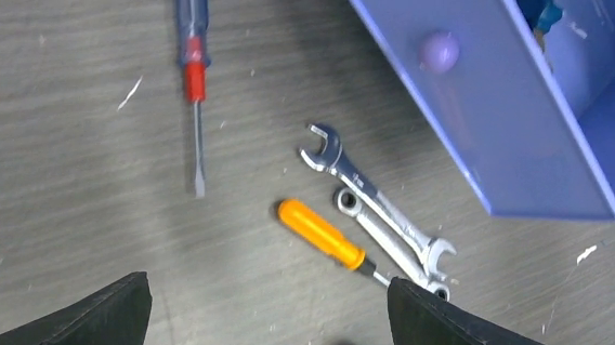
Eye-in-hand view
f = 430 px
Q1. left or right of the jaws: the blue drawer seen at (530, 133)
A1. right

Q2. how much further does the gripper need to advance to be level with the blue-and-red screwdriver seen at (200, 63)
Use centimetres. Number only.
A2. 17.0

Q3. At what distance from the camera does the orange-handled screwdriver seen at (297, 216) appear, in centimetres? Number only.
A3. 29.5

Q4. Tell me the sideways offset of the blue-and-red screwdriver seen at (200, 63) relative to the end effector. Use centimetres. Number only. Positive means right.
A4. -4.4

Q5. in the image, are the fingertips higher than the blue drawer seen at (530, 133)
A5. no

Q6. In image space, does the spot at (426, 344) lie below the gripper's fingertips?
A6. yes

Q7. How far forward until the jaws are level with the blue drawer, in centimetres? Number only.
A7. 8.6

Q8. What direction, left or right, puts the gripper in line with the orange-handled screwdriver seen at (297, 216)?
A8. right

